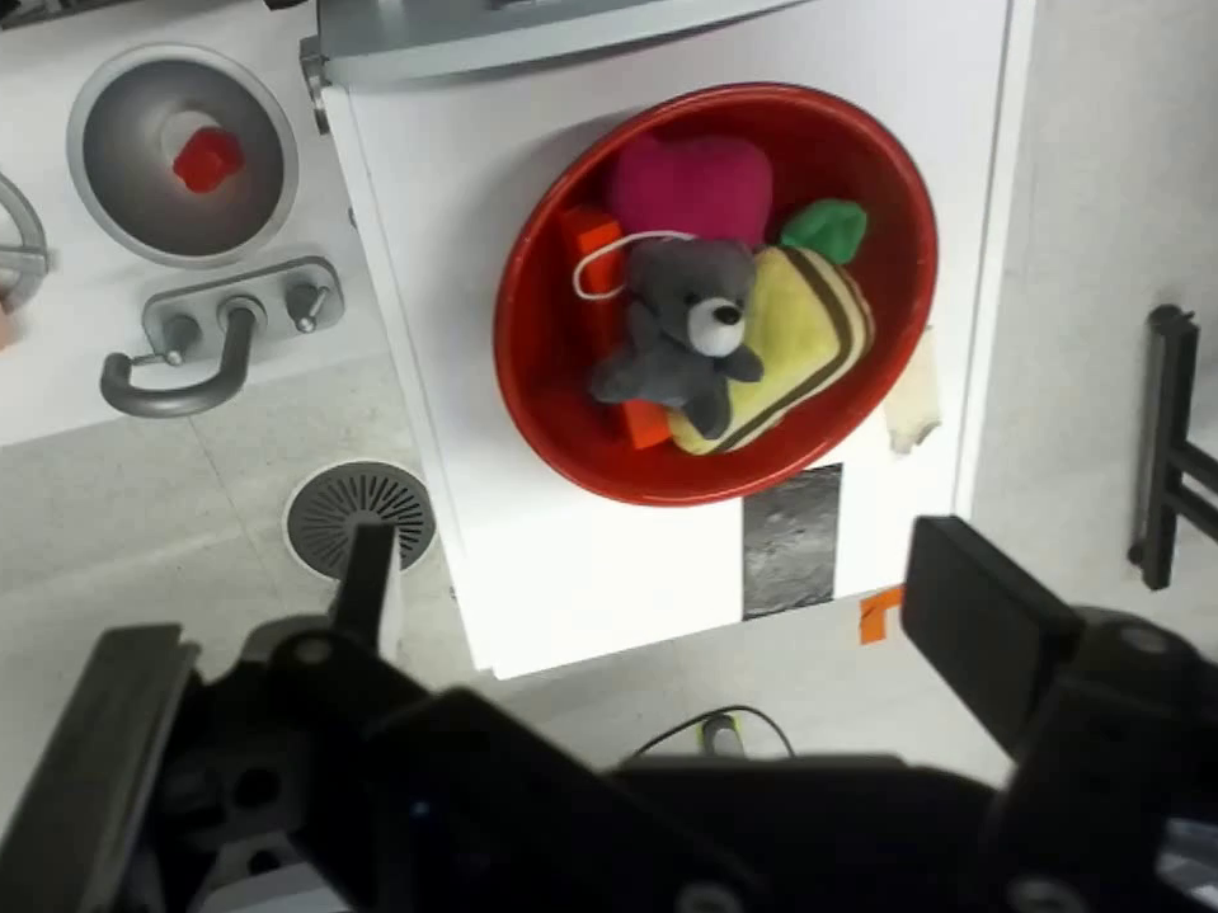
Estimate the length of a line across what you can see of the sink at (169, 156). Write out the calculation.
True size ≈ 16.2 cm
Edges: (67, 156), (296, 156)
Size in pixels = 296 − 67 = 229 px
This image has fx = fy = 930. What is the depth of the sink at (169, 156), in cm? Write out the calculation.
Distance from the camera = focal length × true size / size in pixels = 930 × 16.2 / 229 = 65.8 cm
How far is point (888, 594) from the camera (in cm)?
157.5
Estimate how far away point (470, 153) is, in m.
0.337
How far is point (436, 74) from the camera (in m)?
0.304
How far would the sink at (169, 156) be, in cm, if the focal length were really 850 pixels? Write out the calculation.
Distance from the camera = focal length × true size / size in pixels = 850 × 16.2 / 229 = 60.1 cm
